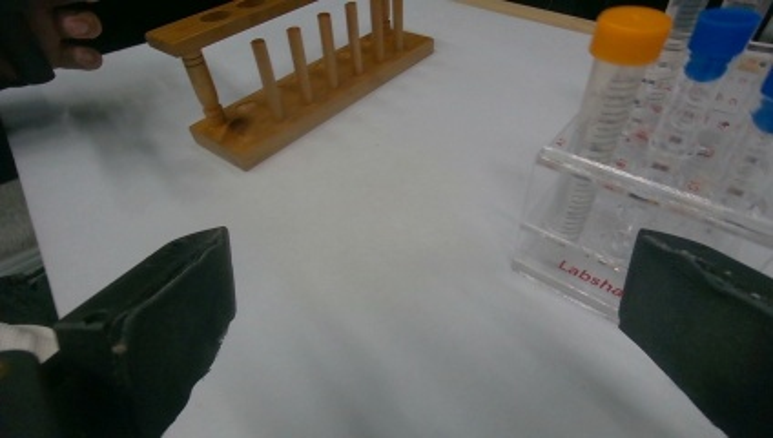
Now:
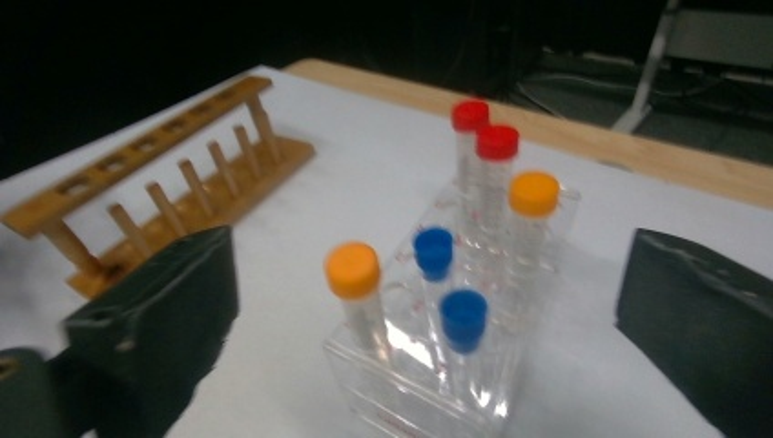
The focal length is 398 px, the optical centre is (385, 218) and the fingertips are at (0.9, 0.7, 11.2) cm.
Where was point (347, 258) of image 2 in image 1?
[631, 16]
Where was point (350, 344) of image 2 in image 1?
[582, 146]
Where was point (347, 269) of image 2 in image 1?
[632, 25]
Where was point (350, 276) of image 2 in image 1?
[639, 32]
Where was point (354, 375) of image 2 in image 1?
[550, 198]
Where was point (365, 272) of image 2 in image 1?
[656, 32]
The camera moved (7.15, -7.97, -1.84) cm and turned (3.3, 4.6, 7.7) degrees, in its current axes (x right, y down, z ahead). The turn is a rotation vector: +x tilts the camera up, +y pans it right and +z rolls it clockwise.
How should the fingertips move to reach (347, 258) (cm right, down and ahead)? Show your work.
Match in image 1: (631, 16)
Lens distortion: small
Corrected for the turn = (631, 16) rotated by (-3.3, -4.6, -7.7) degrees = (558, 25)
Parallax in y = 25 - 258 = -233 px
Pixels from centre = 25 - 218 = -193 px
Depth = (focal length · move down - pixels from centre · move ahead) / parallax = (398 · (-7.97) - (-193) · (-1.84)) / (-233) = (-3172.06 - 355.12) / (-233) = -3527.18 / (-233) = 15.1 cm
Right of the camera = (x - centre x) · depth / focal length = (347 - 385) · 15.1 / 398 = -1.4 cm
Down from the camera = (y - centre y) · depth / focal length = (258 - 218) · 15.1 / 398 = 1.5 cm
Offset = (right, down, depth) - fingertips = (-1.4, 1.5, 15.1) - (0.9, 0.7, 11.2) = (-2.3, 0.8, 3.9) cm
Would the fingertips close on that exact spot? no
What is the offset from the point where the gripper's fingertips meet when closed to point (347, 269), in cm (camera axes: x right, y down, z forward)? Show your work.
Match in image 1: (632, 25)
Lens distortion: small
Corrected for the turn = (632, 25) rotated by (-3.3, -4.6, -7.7) degrees = (560, 33)
Parallax in y = 33 - 269 = -236 px
Pixels from centre = 33 - 218 = -185 px
Depth = (focal length · move down - pixels from centre · move ahead) / parallax = (398 · (-7.97) - (-185) · (-1.84)) / (-236) = (-3172.06 - 340.4) / (-236) = -3512.46 / (-236) = 14.9 cm
Right of the camera = (x - centre x) · depth / focal length = (347 - 385) · 14.9 / 398 = -1.4 cm
Down from the camera = (y - centre y) · depth / focal length = (269 - 218) · 14.9 / 398 = 1.9 cm
Offset = (right, down, depth) - fingertips = (-1.4, 1.9, 14.9) - (0.9, 0.7, 11.2) = (-2.3, 1.2, 3.7) cm
Would the fingertips close on that exact spot? no
